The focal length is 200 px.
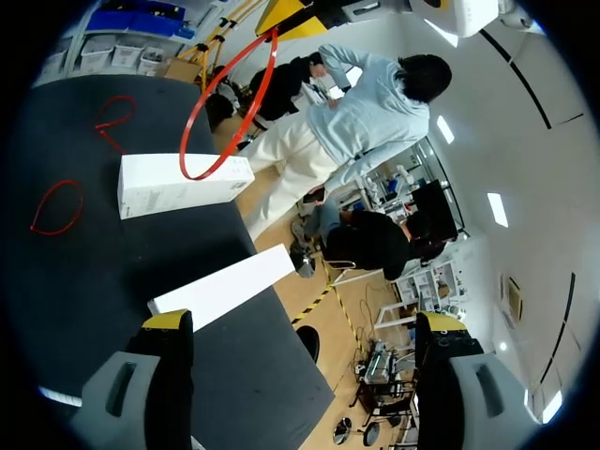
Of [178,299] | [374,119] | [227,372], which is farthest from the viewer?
[374,119]

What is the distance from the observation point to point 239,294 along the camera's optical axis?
0.931 ft

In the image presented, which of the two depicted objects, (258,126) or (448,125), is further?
(448,125)

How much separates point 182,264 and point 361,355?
248.1 cm

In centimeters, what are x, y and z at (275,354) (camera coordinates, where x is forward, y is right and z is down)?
(39.8, -7.2, 29.8)

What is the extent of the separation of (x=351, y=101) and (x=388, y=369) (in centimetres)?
262.2

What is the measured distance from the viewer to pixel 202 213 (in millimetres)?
400

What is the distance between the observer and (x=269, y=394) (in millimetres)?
331

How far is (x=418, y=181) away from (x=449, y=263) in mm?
2632

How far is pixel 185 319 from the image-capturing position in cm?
7.5

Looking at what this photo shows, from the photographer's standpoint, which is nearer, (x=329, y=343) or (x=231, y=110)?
(x=231, y=110)

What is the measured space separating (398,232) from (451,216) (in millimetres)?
899

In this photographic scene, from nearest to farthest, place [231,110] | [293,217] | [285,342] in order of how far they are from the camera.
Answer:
[285,342] → [231,110] → [293,217]

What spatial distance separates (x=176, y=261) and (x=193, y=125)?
1.268ft

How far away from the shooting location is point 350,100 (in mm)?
694

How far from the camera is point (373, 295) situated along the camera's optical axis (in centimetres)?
297.6

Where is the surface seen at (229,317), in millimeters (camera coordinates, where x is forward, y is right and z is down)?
(356, -157, 181)

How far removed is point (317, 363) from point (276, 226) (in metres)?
1.33

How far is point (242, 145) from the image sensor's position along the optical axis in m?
1.83

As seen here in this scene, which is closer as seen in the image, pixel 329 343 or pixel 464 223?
pixel 329 343

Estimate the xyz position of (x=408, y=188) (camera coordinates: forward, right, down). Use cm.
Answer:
(274.8, 160.7, -63.2)

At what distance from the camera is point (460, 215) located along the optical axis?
14.659 ft

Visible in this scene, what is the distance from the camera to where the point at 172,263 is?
30.7 cm
